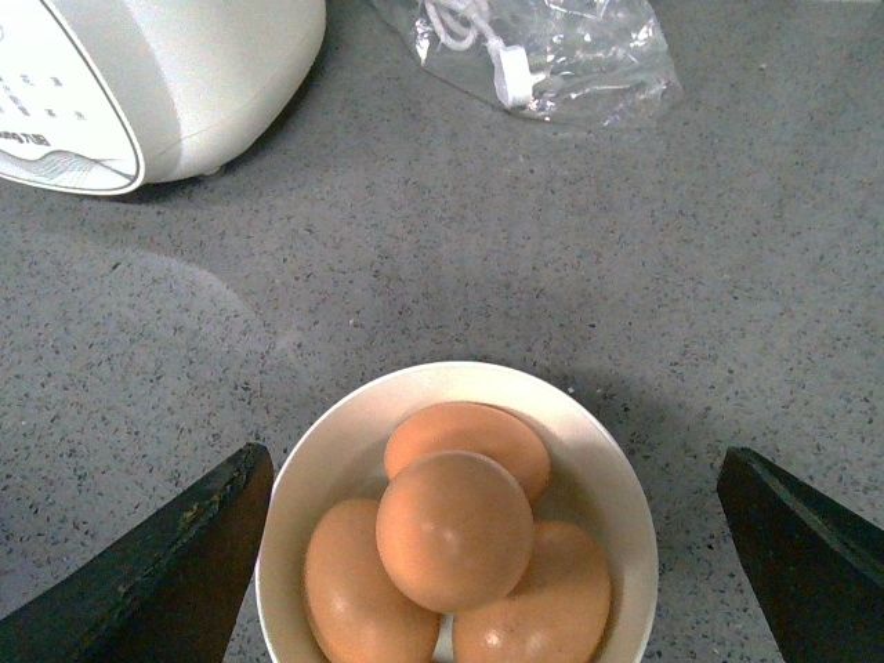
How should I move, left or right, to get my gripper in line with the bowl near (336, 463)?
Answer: left
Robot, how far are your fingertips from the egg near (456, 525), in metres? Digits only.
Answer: 0.037
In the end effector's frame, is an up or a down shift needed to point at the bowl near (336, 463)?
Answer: down
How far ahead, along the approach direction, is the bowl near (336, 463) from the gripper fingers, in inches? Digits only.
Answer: 2.6
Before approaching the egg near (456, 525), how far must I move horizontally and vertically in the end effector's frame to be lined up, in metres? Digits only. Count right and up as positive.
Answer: [-0.005, -0.034]
